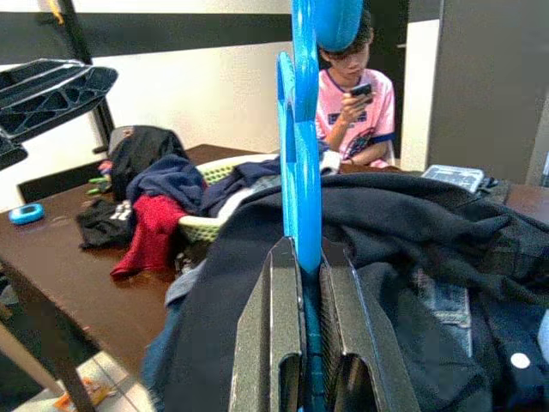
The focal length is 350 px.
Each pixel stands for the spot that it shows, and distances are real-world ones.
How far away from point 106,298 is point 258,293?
488 mm

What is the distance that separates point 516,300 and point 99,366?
54.77 inches

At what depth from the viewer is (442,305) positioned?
0.298 m

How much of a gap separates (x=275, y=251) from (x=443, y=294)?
268 millimetres

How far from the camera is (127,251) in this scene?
60.9cm

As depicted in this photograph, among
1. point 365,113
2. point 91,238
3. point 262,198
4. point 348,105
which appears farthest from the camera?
point 365,113

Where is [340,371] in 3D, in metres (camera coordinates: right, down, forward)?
(0.013, 0.033, 0.068)

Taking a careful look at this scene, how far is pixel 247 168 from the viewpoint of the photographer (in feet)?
1.735

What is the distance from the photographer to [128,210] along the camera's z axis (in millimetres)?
678

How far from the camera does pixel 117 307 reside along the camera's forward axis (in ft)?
1.540

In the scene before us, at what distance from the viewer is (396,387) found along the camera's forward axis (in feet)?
0.207

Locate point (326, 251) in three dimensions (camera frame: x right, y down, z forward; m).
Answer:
(0.014, 0.013, 0.094)

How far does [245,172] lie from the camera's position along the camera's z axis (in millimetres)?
523

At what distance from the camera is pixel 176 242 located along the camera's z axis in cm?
53.5

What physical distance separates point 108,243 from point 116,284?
0.145m

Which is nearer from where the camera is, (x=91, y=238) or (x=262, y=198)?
(x=262, y=198)

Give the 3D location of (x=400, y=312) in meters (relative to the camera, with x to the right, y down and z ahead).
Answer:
(0.099, 0.086, 0.275)

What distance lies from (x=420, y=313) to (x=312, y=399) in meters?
0.224

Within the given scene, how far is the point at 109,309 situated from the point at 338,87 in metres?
1.124

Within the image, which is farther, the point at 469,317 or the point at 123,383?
the point at 123,383

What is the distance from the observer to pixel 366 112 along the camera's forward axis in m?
1.362

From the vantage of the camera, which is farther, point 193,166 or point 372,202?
point 193,166

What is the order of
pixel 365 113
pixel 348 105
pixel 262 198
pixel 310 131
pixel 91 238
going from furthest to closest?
pixel 365 113, pixel 348 105, pixel 91 238, pixel 262 198, pixel 310 131
